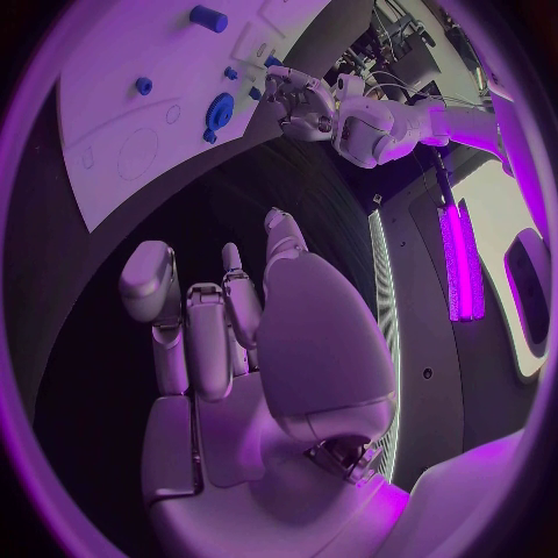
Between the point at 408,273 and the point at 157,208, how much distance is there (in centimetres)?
202.5

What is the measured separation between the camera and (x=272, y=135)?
0.589m

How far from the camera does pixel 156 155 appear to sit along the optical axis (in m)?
0.160

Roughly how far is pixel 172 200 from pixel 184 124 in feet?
0.520

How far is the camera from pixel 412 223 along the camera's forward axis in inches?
63.45

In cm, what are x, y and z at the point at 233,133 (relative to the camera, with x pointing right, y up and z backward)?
(-10.2, 28.5, -31.2)

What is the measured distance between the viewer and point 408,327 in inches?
42.84

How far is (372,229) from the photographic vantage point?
2.172 metres

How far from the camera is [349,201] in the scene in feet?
6.716

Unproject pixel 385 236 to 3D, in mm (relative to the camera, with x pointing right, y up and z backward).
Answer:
(1642, 504, -1963)

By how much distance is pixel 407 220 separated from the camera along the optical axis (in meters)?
1.712

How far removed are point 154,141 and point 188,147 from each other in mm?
87

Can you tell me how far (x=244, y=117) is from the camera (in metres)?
0.299

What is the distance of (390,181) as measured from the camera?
2.088 m

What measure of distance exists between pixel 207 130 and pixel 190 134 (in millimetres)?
40

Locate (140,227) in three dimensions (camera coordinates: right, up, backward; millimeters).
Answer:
(-258, 79, -227)

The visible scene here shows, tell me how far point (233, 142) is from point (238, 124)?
0.072m
